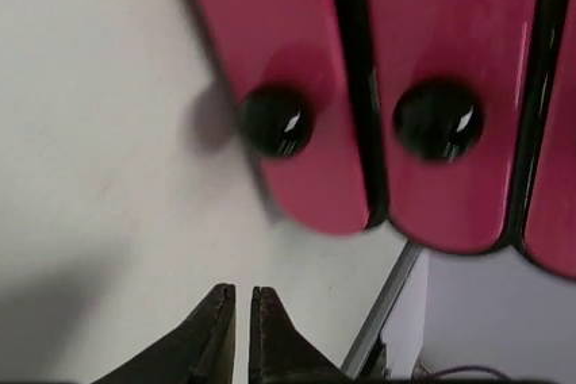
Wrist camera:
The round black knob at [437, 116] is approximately 2.7 cm in width.
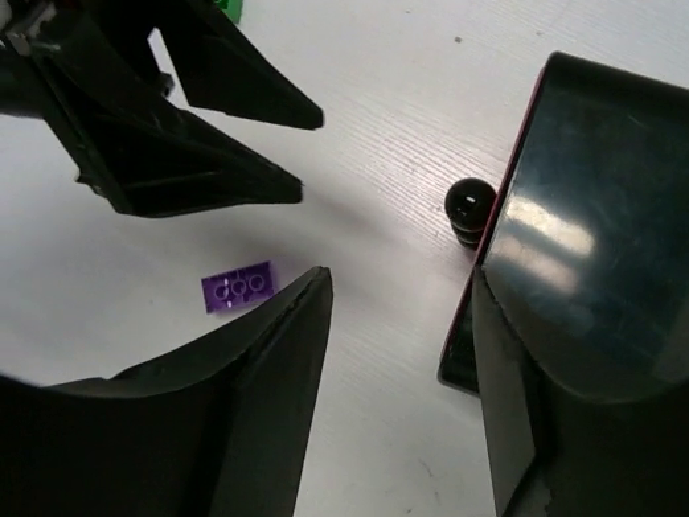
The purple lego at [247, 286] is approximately 3.0 cm in width.
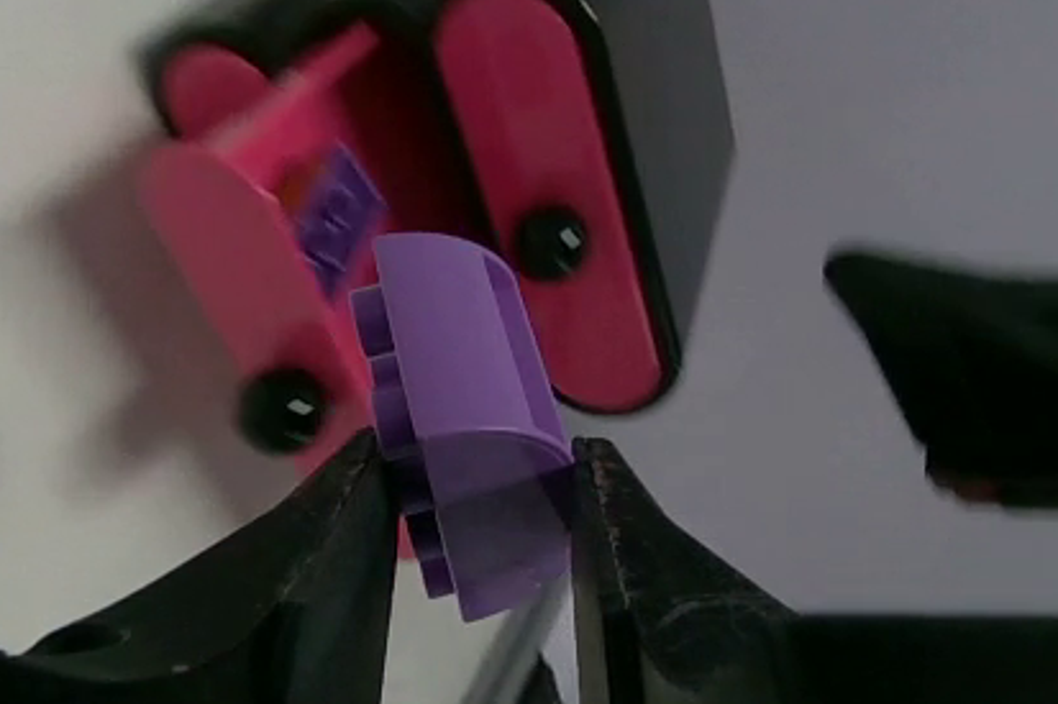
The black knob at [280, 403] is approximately 2.7 cm in width.
